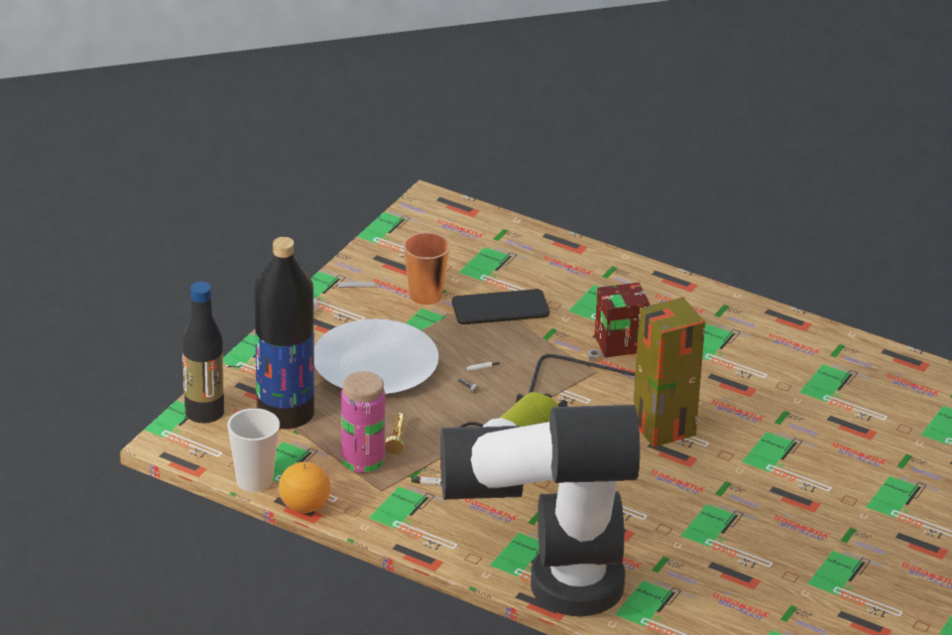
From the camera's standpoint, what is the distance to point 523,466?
428.1 centimetres

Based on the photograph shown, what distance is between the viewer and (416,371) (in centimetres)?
483.1

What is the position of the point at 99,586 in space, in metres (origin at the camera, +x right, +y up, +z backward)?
(-0.702, -0.502, -5.823)

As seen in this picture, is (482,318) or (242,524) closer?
(482,318)

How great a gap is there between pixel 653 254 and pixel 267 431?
2290 mm

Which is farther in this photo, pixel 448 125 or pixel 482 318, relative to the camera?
pixel 448 125

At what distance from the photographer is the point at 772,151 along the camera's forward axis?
23.320 feet

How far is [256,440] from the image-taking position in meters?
4.527

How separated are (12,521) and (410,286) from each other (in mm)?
1331

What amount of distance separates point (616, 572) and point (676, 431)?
36.5cm

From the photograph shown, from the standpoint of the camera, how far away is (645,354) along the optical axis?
4656 millimetres

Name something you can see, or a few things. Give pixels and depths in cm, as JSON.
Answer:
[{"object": "plate", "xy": [377, 353], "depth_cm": 487.4}]

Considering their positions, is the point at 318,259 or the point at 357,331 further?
the point at 318,259

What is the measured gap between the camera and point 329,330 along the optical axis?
4.891 meters

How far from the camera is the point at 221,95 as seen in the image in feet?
23.759

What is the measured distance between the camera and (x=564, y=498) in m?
4.267

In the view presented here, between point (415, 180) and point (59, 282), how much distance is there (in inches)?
33.86

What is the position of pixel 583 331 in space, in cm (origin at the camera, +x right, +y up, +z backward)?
(17.0, -2.3, -494.6)
